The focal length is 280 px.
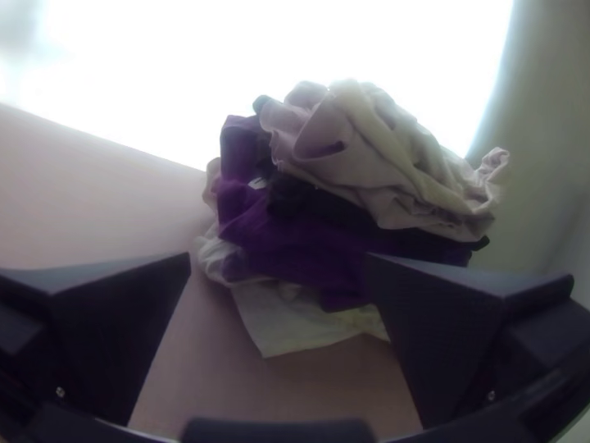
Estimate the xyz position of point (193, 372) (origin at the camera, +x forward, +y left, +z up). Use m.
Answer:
(0.185, 0.075, -0.119)

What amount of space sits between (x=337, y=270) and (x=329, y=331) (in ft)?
0.22

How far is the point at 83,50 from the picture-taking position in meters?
0.47

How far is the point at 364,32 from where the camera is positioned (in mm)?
545

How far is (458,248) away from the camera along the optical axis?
0.29 meters

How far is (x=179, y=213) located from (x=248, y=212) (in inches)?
7.30

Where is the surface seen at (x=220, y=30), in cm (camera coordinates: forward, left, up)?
(51.8, 16.8, 43.1)

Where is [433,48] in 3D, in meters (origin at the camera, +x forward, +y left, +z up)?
(0.562, -0.368, 0.430)

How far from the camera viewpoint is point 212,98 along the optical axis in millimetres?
585

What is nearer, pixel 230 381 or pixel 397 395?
pixel 230 381

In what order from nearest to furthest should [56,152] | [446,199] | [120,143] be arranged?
[446,199] < [56,152] < [120,143]

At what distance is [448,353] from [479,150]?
0.85 metres

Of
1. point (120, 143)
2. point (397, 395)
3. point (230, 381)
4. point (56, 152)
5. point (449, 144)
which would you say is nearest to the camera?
point (230, 381)

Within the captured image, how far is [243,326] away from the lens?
24.8 centimetres

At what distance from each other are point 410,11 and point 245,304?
2.402 feet

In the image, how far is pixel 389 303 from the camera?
0.09 meters

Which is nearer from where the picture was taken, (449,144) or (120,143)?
(120,143)

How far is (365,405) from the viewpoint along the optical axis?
0.686 ft

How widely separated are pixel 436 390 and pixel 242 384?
0.571 ft

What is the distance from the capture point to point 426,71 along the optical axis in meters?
0.59

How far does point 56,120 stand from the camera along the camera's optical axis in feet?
1.45

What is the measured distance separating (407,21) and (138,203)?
713mm

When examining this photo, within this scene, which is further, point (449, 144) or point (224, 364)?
point (449, 144)
